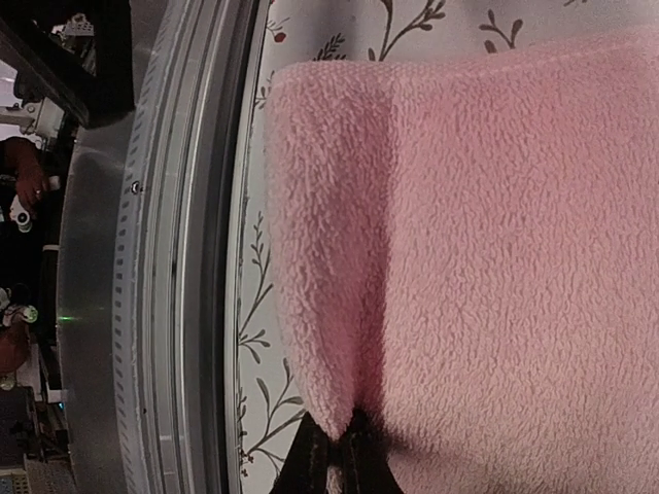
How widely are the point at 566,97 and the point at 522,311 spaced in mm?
49

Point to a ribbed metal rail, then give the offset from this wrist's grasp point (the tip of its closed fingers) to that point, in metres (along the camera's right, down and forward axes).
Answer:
[175, 257], offset (-0.087, -0.045, 0.088)

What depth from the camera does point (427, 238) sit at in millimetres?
80

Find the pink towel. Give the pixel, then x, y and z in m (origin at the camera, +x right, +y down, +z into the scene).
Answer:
(494, 257), at (0.035, 0.003, 0.071)

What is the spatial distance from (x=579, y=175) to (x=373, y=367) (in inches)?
2.57

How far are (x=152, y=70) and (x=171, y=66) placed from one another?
4.7 centimetres

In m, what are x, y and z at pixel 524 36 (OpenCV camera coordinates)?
(0.055, -0.059, 0.077)

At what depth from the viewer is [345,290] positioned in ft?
0.27

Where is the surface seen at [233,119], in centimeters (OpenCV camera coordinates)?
(-5.8, -7.3, 19.2)

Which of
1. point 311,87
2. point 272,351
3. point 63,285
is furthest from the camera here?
point 63,285

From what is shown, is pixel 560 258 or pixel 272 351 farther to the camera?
pixel 272 351

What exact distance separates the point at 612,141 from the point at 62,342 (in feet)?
2.15

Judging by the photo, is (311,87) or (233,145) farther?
(233,145)

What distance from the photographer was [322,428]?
7.8 centimetres

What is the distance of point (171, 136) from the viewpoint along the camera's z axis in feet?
0.67

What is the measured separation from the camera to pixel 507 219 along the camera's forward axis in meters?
0.07

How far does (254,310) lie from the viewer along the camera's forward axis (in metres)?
0.13

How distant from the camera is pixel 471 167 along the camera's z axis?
0.07m

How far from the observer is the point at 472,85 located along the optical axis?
7.7cm
